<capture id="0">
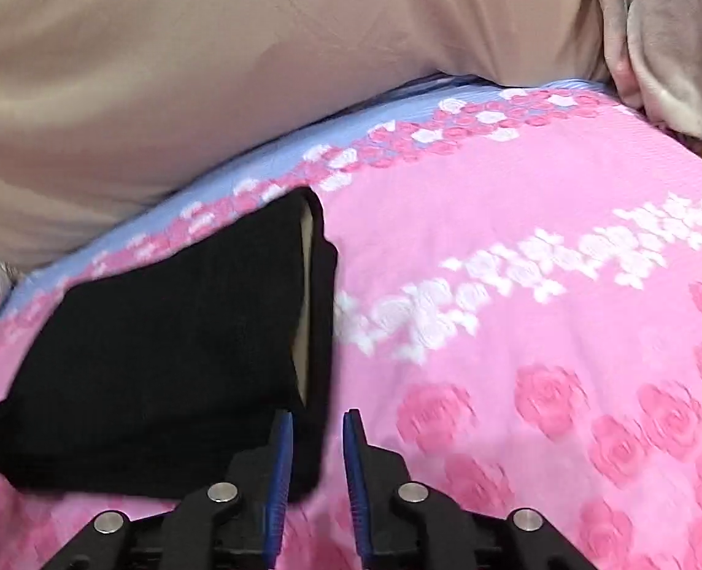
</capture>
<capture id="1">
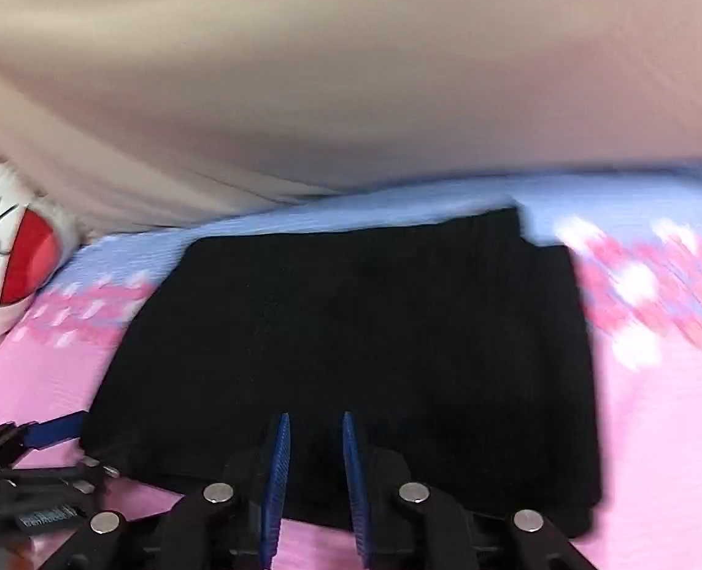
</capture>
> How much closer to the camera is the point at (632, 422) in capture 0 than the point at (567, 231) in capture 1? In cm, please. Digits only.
13.2
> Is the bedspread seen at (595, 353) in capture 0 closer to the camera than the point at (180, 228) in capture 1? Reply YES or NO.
YES
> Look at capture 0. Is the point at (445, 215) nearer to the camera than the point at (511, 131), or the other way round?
point at (445, 215)
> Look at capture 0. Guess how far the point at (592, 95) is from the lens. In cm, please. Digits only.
35.7
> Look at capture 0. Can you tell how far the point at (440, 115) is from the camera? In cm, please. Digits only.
41.6
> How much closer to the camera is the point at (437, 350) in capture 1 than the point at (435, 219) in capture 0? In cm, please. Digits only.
5.8
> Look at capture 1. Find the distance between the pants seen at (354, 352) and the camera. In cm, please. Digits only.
22.7
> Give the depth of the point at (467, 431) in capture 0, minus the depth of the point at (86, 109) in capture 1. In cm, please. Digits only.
-15.2
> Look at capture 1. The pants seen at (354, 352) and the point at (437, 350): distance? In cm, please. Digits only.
5.1
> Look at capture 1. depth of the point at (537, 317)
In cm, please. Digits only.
19.9
